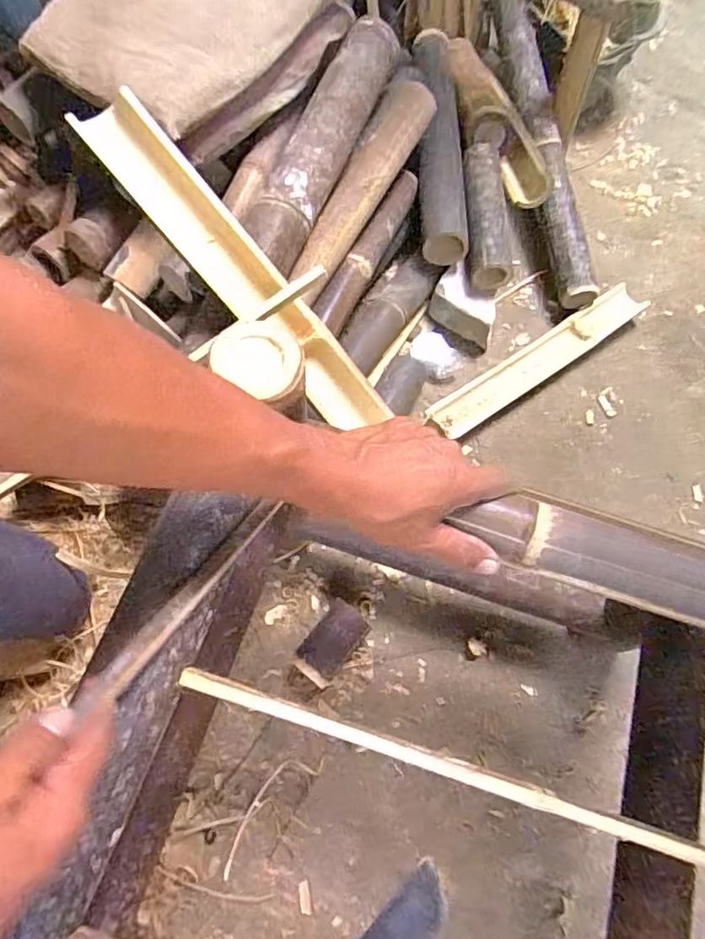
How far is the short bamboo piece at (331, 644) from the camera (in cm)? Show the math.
Edges: (358, 609), (304, 677)
Physical size ≈ 11.3 cm
Size in the image = √((358 - 304)² + (677 - 609)²) = 87 px
Focal length ≈ 570 px
Distance = focal length · physical size / size in the image = 570 · 11.3 / 87 = 74.0 cm
